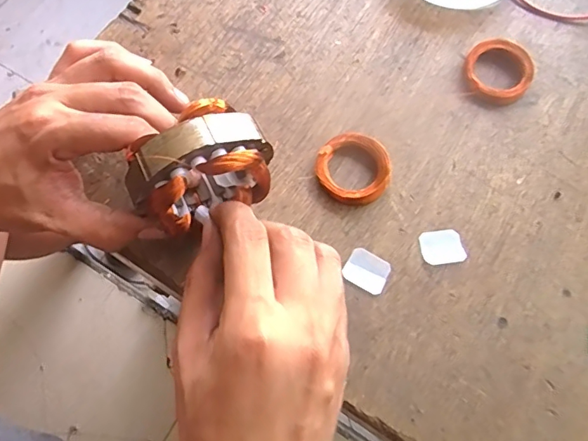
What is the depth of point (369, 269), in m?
0.277
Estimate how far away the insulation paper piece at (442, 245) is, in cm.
28.4
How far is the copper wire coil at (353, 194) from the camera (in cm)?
29.8
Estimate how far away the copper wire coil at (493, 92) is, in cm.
32.5
